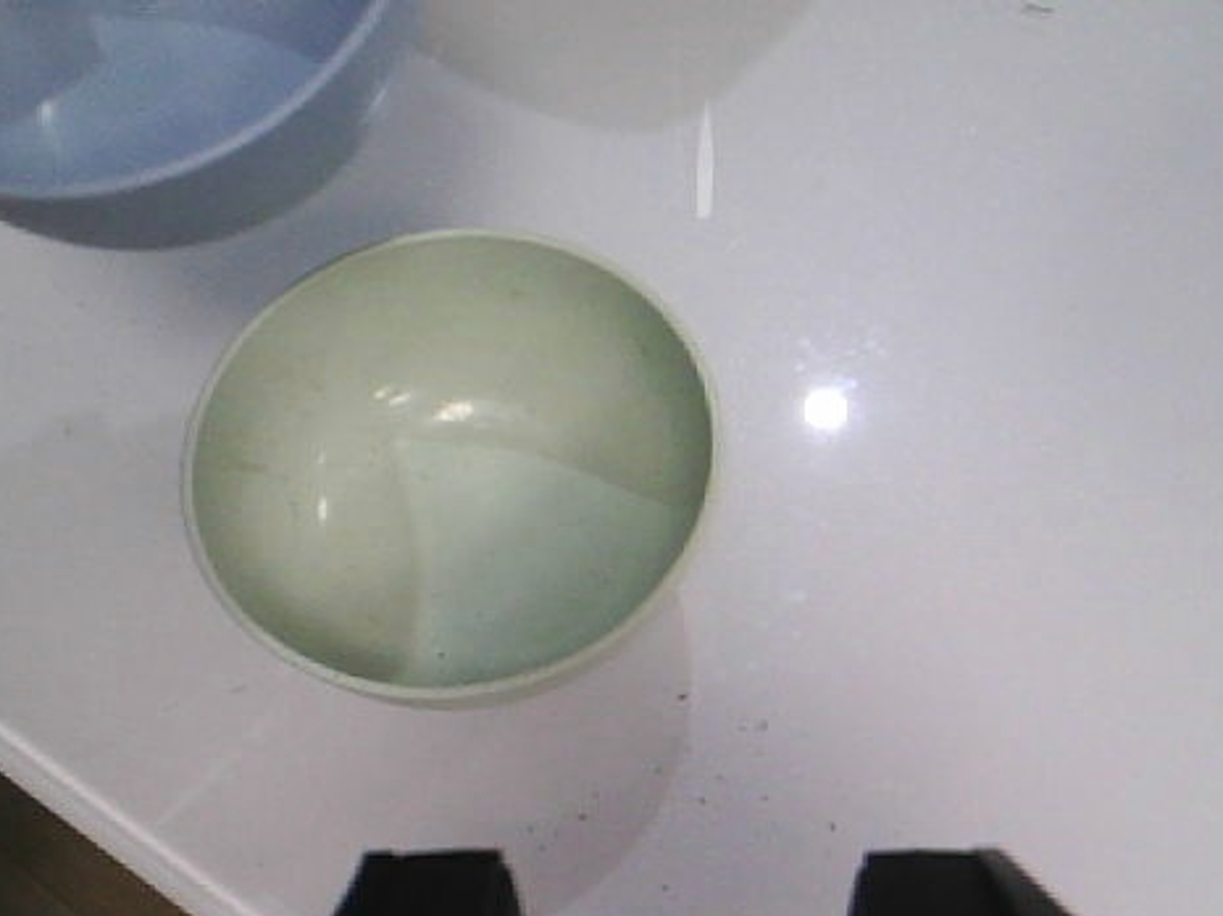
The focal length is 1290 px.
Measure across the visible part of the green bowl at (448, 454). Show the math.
Actual span ~ 12.7 cm
Edge pixels: (185, 467), (708, 467)
Span in pixels = 708 - 185 = 523 px
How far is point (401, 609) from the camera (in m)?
0.36
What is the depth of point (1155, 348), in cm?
40.1
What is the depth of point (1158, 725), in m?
0.35
